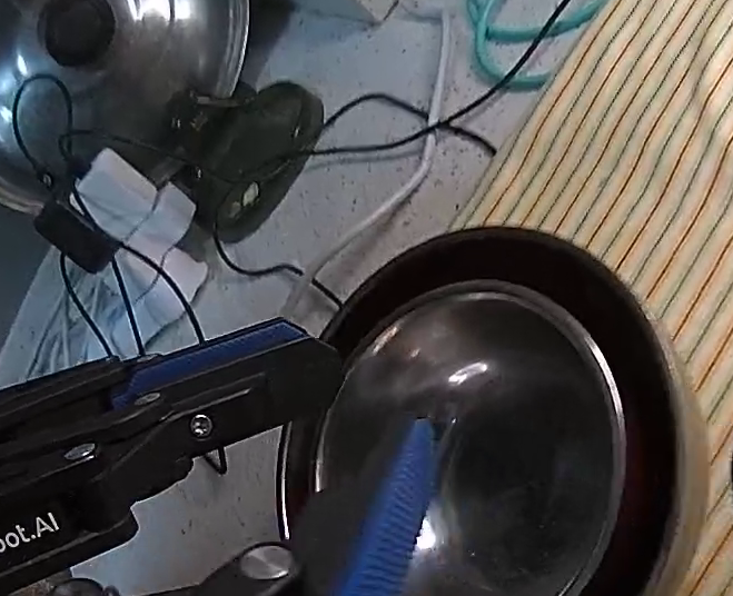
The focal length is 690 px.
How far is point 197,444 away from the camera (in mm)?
150

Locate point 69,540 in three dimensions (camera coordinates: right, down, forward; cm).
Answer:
(-5.8, 4.4, 11.5)

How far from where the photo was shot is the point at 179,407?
0.492ft

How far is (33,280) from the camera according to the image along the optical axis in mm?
681

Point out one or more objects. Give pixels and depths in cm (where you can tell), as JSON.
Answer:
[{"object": "glass pot lid", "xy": [72, 33]}, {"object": "steel bowl", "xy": [506, 443], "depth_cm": 20.3}, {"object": "dark bowl", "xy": [639, 377], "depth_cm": 16.1}]

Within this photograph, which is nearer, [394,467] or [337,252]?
[394,467]

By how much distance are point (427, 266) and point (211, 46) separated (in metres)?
0.437

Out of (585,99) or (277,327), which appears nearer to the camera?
(277,327)

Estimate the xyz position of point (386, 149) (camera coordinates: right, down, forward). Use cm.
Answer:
(1.1, -9.3, 42.8)

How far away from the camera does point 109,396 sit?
190 millimetres

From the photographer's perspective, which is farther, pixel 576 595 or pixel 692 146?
pixel 692 146

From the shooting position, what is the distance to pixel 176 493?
17.63 inches

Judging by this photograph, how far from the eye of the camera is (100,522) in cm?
12.1

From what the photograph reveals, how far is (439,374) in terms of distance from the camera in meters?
0.220

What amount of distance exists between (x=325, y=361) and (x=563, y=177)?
16.7 cm

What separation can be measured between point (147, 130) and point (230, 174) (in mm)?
103

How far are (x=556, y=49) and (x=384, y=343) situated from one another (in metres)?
0.232

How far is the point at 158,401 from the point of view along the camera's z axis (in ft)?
0.482
